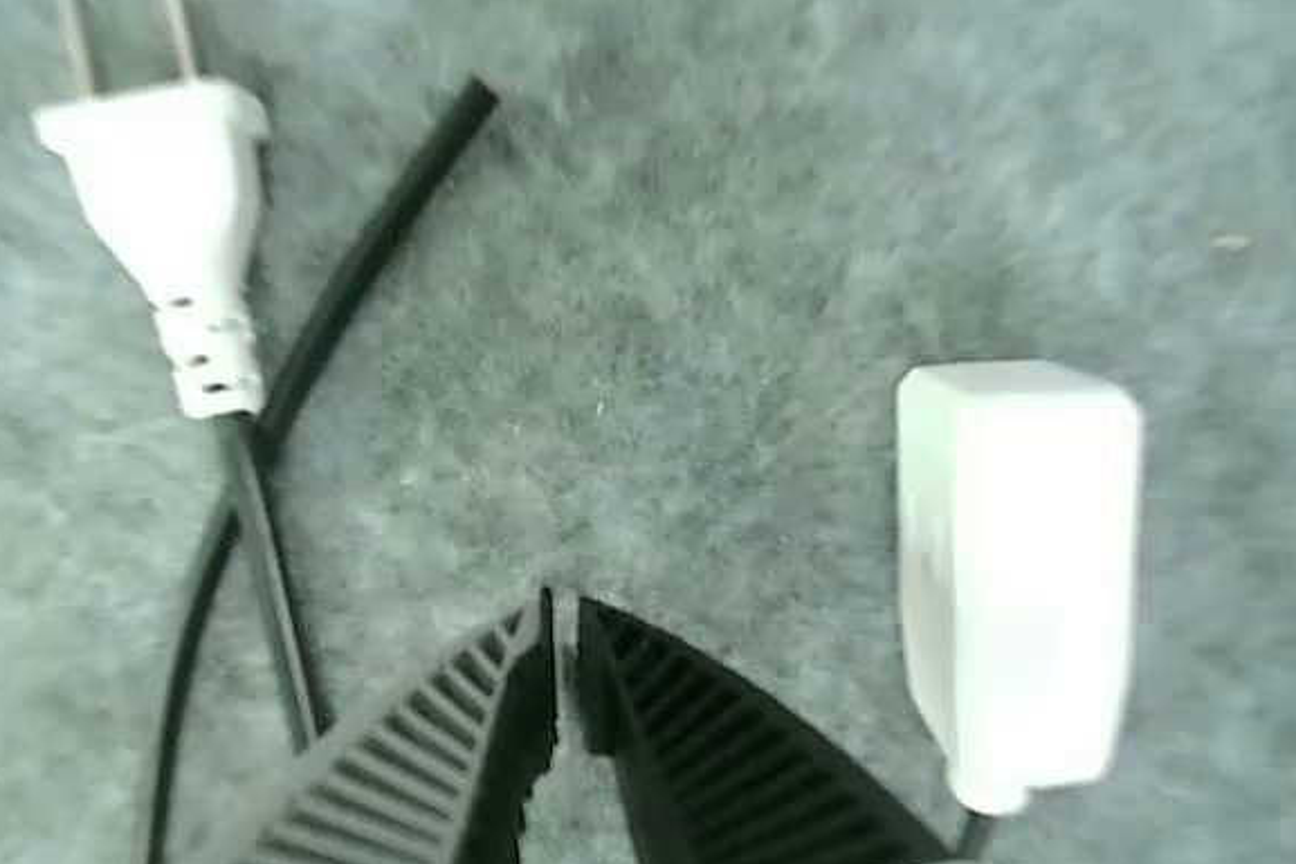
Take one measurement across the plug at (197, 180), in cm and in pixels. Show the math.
True size ≈ 2.2 cm
Edges: (97, 234), (256, 150)
Size in the image = √((256 - 97)² + (234 - 150)²) = 180 px
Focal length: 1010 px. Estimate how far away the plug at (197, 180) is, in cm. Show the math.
Depth = focal length · true size / size in the image = 1010 · 2.2 / 180 = 12.3 cm
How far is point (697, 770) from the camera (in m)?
0.095
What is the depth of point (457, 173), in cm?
13.6
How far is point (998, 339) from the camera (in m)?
0.144
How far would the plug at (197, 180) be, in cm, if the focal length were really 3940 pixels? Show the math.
Depth = focal length · true size / size in the image = 3940 · 2.2 / 180 = 48.2 cm
